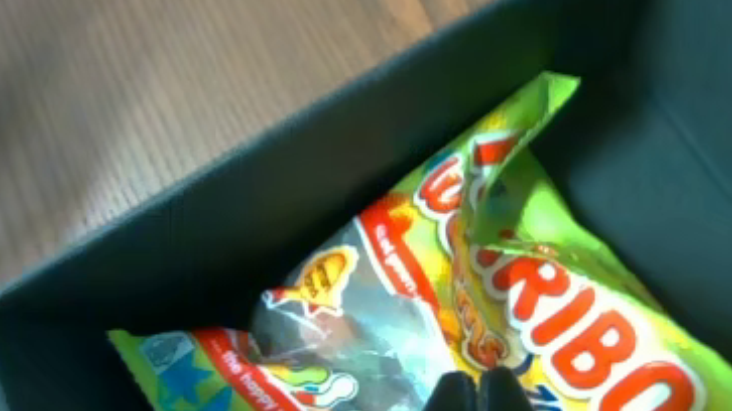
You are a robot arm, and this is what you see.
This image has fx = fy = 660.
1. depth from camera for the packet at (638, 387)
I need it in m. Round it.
0.15 meters
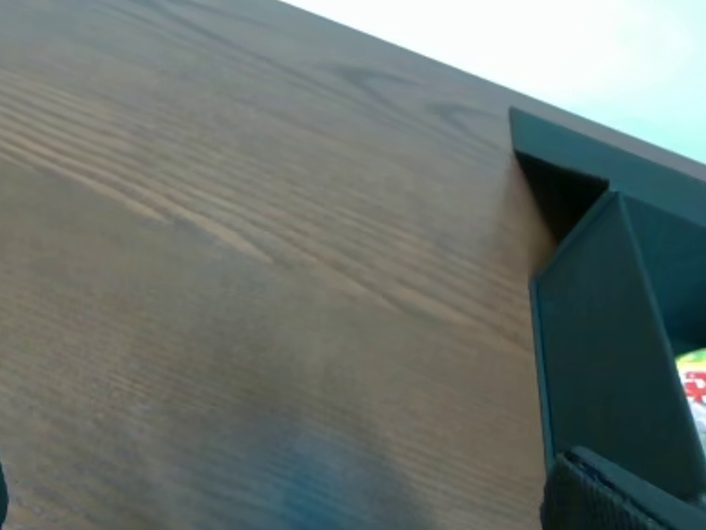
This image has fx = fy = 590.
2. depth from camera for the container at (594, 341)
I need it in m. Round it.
0.31 meters
